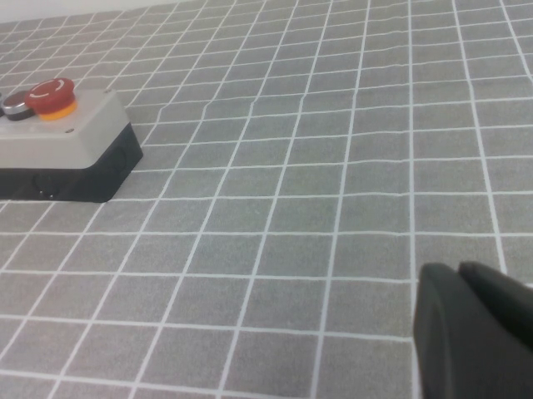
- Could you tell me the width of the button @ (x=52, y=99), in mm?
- 35 mm or so.
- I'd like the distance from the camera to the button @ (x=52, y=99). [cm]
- About 38.7 cm.
